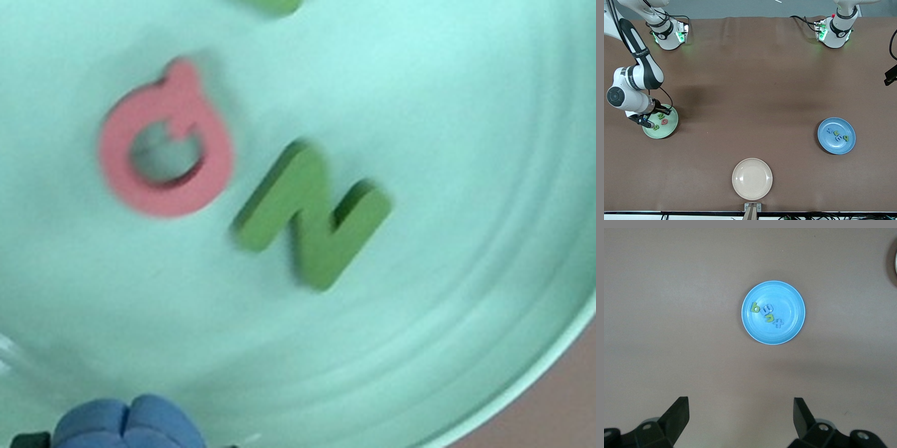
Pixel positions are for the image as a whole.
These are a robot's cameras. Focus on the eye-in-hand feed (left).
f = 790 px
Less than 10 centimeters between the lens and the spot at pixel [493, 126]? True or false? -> False
